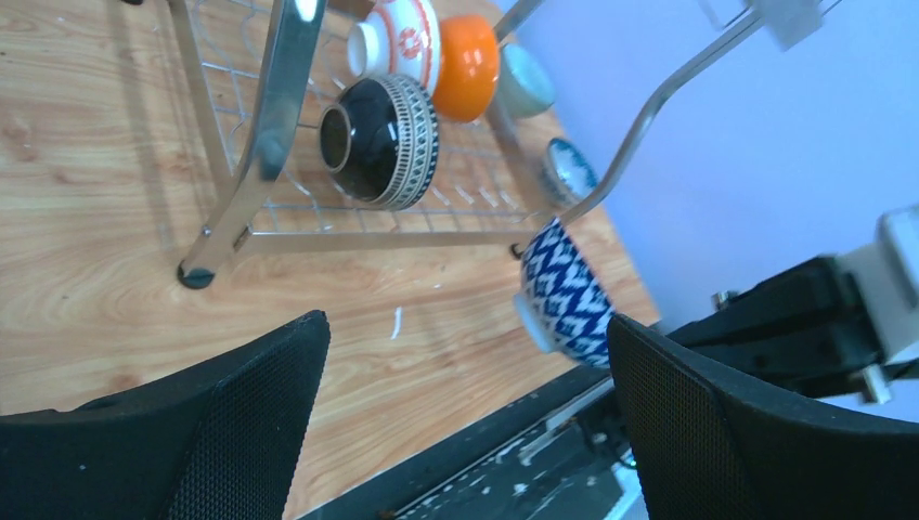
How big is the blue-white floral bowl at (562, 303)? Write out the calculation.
True size: about 9.0 cm
Edge pixels: (525, 249), (602, 367)
Size in the image = sqrt((602 - 525)^2 + (367 - 249)^2) = 141 px
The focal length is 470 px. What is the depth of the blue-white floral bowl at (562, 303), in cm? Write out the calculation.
Depth = focal length * true size / size in the image = 470 * 9.0 / 141 = 30.0 cm
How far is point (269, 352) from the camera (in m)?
0.108
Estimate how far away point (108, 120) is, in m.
0.333
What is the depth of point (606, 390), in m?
0.604
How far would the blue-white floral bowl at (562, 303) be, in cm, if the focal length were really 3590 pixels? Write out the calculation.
Depth = focal length * true size / size in the image = 3590 * 9.0 / 141 = 229.1 cm
